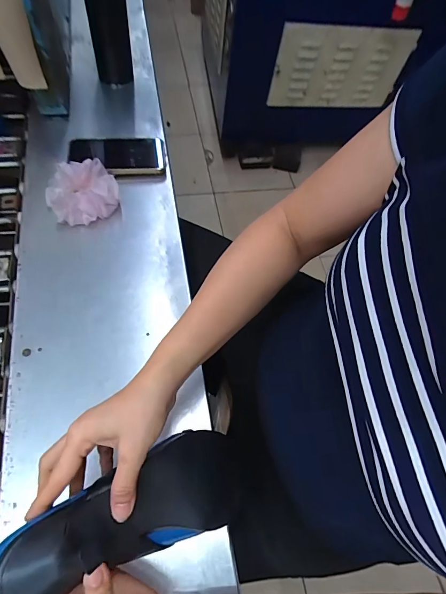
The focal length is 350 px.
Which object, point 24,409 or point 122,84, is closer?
point 24,409

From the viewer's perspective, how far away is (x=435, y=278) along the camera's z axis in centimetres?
21.3

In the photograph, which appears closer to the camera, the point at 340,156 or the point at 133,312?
the point at 340,156

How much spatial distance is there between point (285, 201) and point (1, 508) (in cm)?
45.5

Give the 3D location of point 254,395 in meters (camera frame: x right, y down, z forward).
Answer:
(0.050, 0.158, 0.561)

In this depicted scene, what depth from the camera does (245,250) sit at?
365 mm

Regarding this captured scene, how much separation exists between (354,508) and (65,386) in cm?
35.6

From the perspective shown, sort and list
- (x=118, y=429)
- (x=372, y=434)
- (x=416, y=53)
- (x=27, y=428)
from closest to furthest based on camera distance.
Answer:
(x=372, y=434) < (x=118, y=429) < (x=27, y=428) < (x=416, y=53)

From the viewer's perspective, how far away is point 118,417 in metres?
0.292

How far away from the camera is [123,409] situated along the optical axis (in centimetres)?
29.6

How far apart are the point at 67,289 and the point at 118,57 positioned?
0.463 m

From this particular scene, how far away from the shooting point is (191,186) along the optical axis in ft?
5.335

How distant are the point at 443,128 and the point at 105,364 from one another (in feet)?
1.415

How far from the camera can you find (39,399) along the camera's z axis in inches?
17.02

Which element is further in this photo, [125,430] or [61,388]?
[61,388]

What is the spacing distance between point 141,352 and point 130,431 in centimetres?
19.6

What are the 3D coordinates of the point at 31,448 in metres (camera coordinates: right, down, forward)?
(-0.223, 0.177, 0.409)

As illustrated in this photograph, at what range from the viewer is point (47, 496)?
0.290 metres

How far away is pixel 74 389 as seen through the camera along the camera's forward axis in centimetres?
44.4

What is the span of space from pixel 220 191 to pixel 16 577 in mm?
1554

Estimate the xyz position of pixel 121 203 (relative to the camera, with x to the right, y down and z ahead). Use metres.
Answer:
(-0.172, -0.157, 0.591)

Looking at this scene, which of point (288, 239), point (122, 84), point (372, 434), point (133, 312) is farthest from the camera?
point (122, 84)

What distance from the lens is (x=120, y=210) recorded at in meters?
0.591
